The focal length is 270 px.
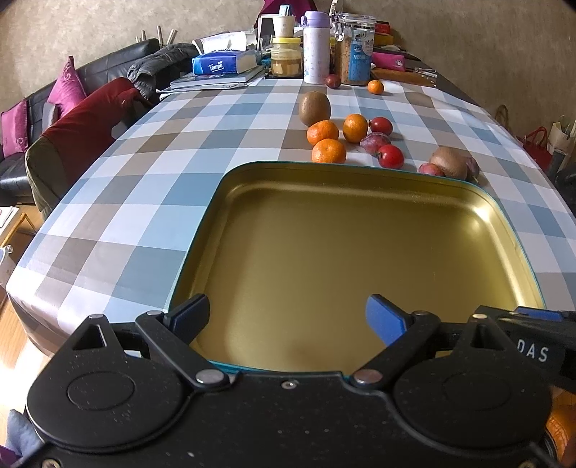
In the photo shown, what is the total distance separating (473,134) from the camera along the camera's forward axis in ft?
1.417

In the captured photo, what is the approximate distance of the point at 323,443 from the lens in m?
0.040

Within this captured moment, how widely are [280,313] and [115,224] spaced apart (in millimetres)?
232

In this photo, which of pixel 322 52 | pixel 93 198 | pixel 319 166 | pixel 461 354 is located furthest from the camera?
pixel 322 52

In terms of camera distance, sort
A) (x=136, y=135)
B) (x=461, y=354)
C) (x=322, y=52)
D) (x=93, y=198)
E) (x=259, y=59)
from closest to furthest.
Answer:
(x=461, y=354)
(x=93, y=198)
(x=136, y=135)
(x=322, y=52)
(x=259, y=59)

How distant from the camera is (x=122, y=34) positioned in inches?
51.99

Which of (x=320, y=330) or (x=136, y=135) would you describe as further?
(x=136, y=135)

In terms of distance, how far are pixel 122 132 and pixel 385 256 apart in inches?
26.65

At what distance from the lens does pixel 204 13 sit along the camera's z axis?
1.271 m

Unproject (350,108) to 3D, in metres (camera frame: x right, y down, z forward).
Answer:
(0.117, -0.246, 0.477)

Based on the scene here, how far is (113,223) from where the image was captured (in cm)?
28.0

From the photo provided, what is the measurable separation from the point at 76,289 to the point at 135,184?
175 mm

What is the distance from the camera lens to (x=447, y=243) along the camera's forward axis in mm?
245

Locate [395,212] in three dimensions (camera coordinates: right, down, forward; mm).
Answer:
(113, -24, 274)

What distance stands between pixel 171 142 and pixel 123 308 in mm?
307

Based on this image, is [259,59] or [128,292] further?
[259,59]

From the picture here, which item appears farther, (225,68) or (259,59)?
(259,59)

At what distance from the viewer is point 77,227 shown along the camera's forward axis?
279 millimetres

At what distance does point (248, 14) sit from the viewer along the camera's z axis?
4.198 feet

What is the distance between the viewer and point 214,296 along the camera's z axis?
0.701 feet

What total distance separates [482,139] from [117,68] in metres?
2.137

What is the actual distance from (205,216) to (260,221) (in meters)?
0.061

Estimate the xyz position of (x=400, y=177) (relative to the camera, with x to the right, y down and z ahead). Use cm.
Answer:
(12.1, -6.3, 27.5)
